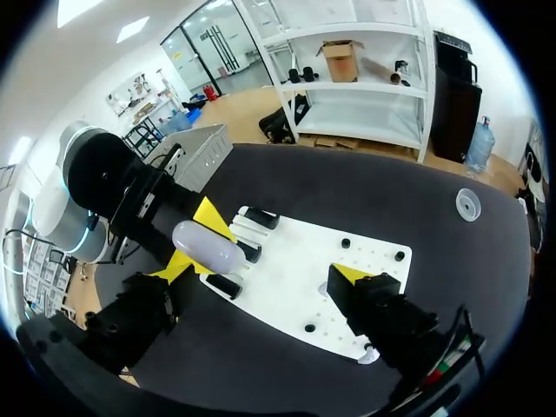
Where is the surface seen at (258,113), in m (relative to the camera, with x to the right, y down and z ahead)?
(-0.122, -1.250, 2.358)

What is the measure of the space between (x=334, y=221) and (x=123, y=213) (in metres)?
0.27

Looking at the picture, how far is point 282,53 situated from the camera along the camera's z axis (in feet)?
7.41

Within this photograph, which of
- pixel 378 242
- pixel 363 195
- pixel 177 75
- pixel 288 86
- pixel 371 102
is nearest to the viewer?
pixel 378 242

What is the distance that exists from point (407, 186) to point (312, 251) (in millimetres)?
202

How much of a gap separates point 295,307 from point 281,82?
152.4cm

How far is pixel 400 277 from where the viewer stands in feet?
0.57

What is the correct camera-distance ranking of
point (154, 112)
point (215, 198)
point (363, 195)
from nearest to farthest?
point (363, 195) < point (215, 198) < point (154, 112)

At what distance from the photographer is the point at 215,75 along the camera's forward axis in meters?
3.27

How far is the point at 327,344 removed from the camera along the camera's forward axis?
0.534 feet

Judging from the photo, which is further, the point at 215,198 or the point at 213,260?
the point at 215,198

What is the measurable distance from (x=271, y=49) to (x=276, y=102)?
99.4 cm

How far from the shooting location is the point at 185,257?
127 mm

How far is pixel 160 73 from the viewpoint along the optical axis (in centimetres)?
306.4

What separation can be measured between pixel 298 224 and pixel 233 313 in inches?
6.65

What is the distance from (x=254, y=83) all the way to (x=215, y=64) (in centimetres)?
103.6

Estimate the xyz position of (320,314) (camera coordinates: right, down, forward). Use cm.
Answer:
(6.5, 13.9, 19.0)

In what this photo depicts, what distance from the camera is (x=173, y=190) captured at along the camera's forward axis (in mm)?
155

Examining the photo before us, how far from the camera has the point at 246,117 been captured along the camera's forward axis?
7.854ft

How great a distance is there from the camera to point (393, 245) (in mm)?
203

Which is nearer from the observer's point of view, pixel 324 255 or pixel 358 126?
pixel 324 255

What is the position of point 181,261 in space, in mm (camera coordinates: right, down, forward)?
(-66, 45, 125)

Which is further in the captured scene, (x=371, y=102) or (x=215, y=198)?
(x=371, y=102)
